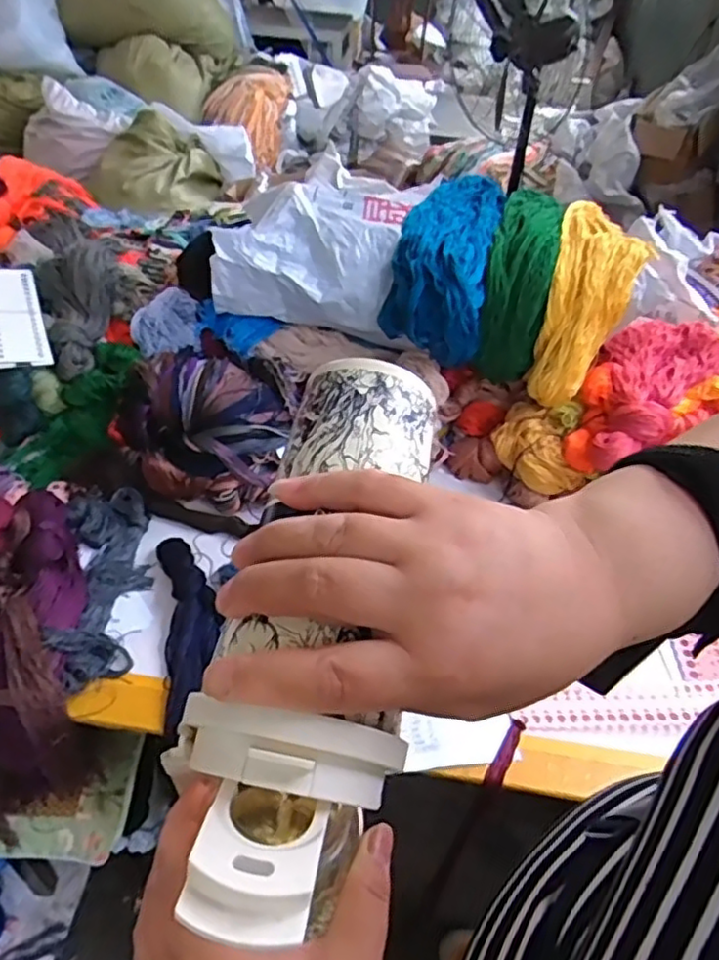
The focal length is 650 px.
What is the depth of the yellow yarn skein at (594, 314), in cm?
107.1
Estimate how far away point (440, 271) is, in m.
1.01
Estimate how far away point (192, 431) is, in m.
0.90
